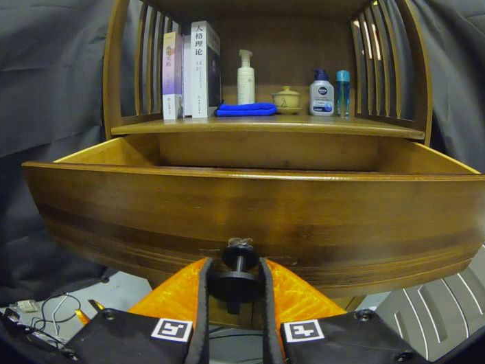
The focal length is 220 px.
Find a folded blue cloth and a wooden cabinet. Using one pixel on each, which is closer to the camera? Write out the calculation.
Folded blue cloth: pixel (245, 109), depth ≈ 47.9 cm
Wooden cabinet: pixel (271, 41), depth ≈ 54.6 cm
Compare the depths: 47.9 < 54.6
Closer: folded blue cloth
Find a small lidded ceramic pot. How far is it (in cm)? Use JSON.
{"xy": [287, 100], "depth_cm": 51.8}
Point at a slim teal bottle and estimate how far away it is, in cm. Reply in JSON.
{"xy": [342, 93], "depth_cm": 49.6}
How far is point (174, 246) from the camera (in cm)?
16.2
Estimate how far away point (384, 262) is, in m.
0.148
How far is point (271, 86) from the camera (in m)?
0.595
